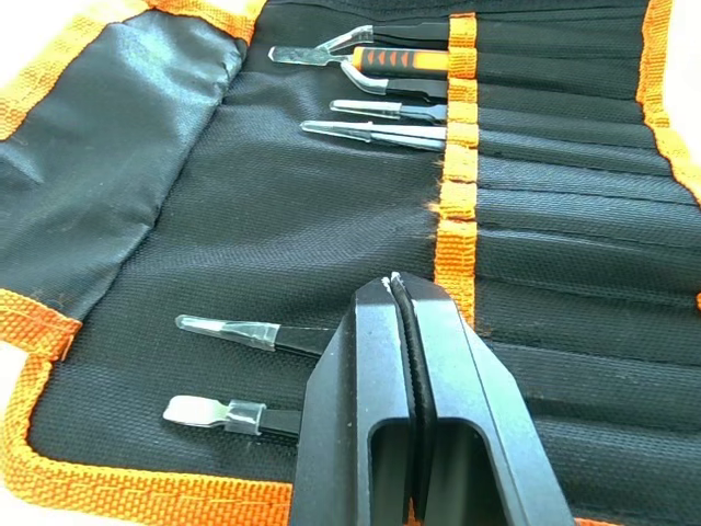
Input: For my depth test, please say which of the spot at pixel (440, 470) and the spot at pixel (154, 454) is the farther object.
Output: The spot at pixel (154, 454)
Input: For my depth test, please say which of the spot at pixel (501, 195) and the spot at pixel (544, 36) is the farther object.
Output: The spot at pixel (544, 36)
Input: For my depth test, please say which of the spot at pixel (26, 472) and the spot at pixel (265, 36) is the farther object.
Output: The spot at pixel (265, 36)
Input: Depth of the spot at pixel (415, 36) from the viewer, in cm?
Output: 17.5 centimetres
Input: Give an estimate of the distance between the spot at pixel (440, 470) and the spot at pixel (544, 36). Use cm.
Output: 17.2 centimetres
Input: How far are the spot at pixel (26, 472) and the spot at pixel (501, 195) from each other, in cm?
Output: 13.3 centimetres
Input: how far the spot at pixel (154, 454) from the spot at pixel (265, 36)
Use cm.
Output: 16.7 centimetres
